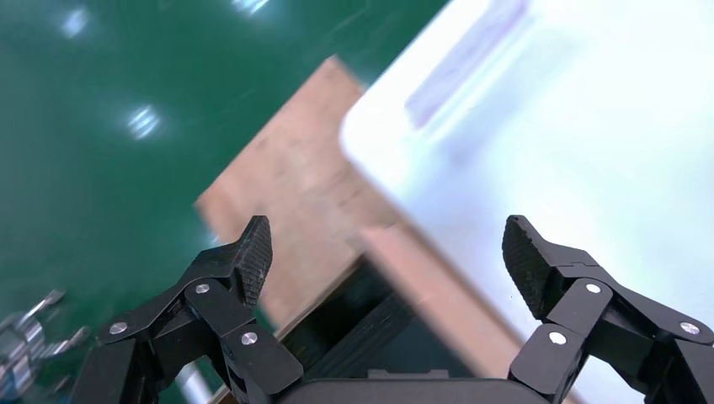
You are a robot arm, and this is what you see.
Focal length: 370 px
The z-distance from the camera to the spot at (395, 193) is 446 millimetres.
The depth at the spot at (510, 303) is 404 millimetres.
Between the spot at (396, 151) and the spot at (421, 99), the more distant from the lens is the spot at (396, 151).
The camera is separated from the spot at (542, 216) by 396 millimetres.
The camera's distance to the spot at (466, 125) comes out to 422 millimetres.
